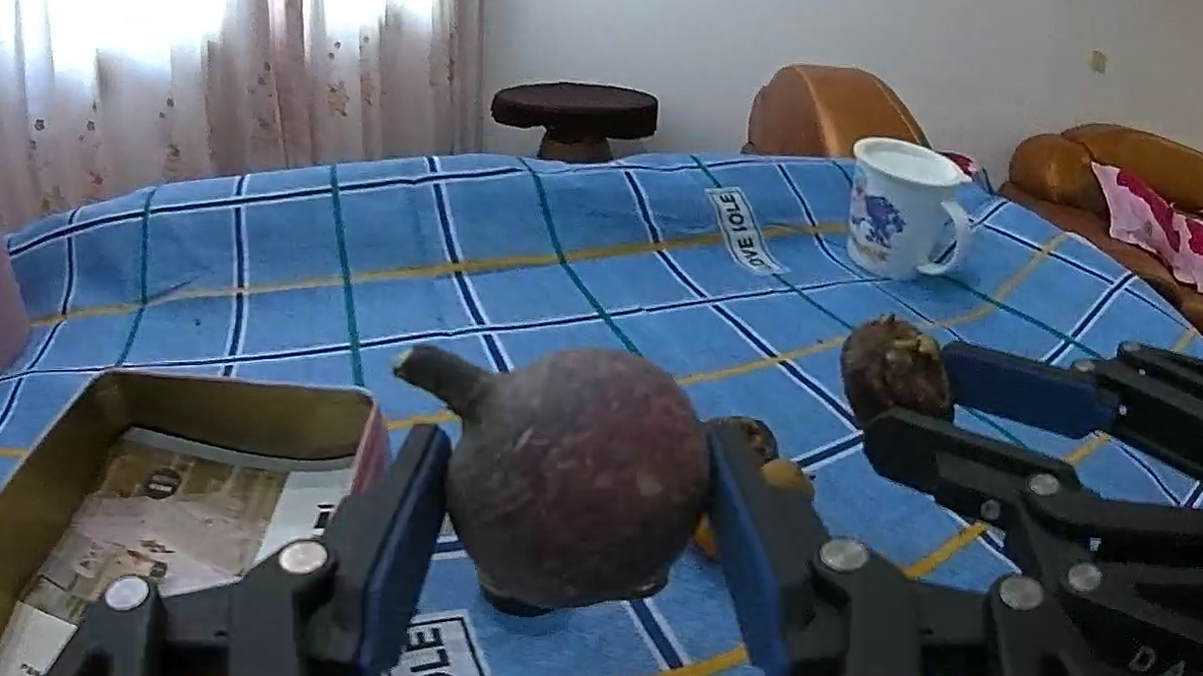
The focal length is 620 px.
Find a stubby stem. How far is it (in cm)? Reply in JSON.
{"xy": [448, 377], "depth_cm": 10.6}
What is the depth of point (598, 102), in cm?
212.7
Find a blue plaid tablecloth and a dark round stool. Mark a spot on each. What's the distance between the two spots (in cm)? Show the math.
Blue plaid tablecloth: pixel (592, 243), depth ≈ 46.5 cm
Dark round stool: pixel (574, 111), depth ≈ 206.0 cm
Gap in the image plane ≈ 54.4 cm
Depth gap = 206.0 − 46.5 = 159.5 cm
Straight-line distance = √(gap in the image plane² + depth gap²) = √(54.4² + 159.5²) = 168.5 cm
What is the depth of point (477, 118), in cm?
250.5
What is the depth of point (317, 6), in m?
1.423
